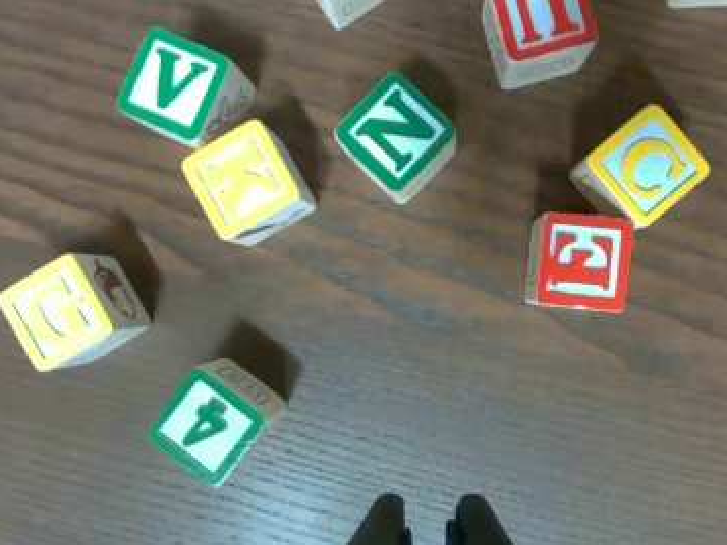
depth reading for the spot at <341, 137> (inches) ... 8.5
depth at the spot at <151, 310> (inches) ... 10.0
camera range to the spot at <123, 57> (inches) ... 10.2
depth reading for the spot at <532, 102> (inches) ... 9.5
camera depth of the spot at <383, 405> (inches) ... 9.6
